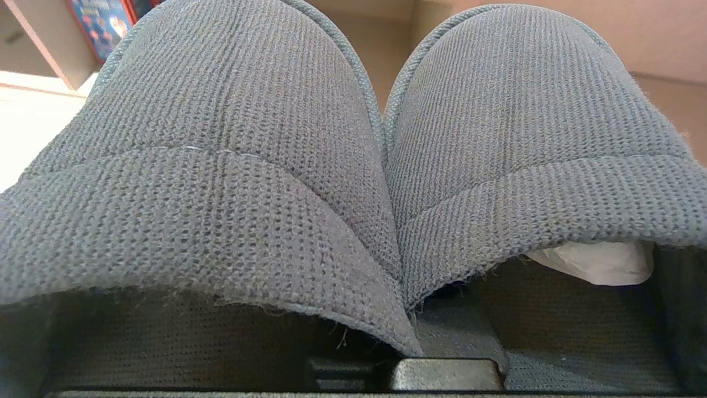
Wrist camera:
The range from the camera to the surface at (89, 72) is 32.0 inches.
In camera coordinates, the surface at (389, 66) has a depth of 35.9 inches.
The depth of the surface at (114, 36) is 31.5 inches.
Relative to the camera, the surface at (390, 51) sits at a depth of 37.0 inches.
